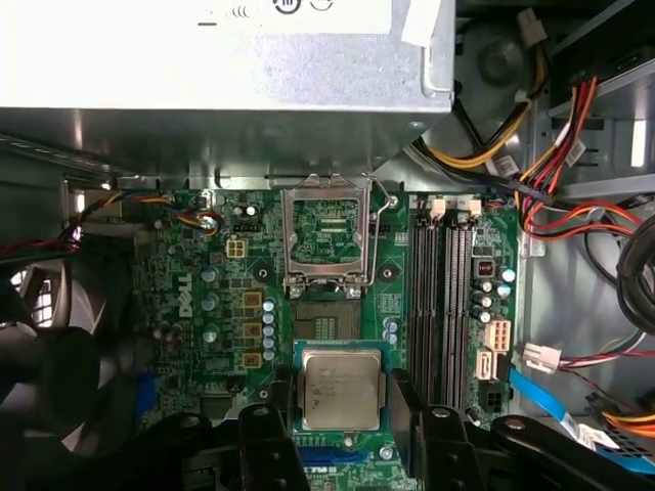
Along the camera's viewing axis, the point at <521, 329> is 26.2 cm out.
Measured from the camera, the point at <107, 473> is 8.1 cm away.
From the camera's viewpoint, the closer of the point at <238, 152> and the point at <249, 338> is the point at <238, 152>.
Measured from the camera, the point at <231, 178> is 24.5 cm away.
